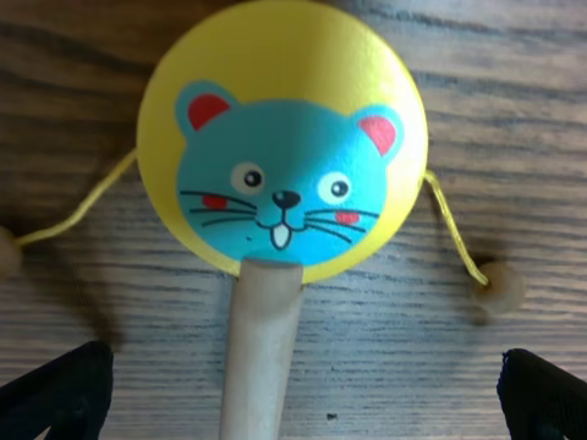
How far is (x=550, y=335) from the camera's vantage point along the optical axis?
0.345ft

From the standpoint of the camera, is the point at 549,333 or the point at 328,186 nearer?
the point at 328,186

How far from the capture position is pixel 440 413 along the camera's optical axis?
0.120 m

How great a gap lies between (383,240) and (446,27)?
0.039 metres

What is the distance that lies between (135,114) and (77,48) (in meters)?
0.014

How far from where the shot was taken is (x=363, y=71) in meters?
0.062

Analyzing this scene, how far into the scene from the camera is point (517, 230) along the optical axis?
0.290 feet

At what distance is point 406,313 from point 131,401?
0.080m

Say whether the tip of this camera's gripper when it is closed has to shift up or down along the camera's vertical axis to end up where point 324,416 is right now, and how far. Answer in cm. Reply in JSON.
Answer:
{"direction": "down", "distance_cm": 2.5}

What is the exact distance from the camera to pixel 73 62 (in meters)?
0.069

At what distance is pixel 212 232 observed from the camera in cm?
7.4

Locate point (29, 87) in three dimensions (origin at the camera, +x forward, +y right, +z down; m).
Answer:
(0.071, -0.046, -0.023)

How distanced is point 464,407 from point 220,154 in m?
0.107

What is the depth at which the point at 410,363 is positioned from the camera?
10.8 cm

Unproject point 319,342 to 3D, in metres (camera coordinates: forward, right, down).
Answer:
(0.104, 0.007, 0.032)

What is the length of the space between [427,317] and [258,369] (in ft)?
0.148

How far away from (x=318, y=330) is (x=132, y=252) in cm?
4.9

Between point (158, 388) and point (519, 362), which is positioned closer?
point (519, 362)

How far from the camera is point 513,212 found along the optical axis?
8.6 cm

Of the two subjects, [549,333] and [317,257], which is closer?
[317,257]

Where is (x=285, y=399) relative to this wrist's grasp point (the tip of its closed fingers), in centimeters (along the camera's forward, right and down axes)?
(1.9, -0.5, 1.8)

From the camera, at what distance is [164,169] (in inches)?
2.72

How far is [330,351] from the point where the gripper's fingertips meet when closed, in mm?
13

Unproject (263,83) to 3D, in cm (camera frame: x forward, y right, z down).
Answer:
(6.3, -0.5, -2.1)

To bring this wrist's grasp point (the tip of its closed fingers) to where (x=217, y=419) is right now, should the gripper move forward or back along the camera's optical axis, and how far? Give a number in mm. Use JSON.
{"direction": "forward", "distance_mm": 23}
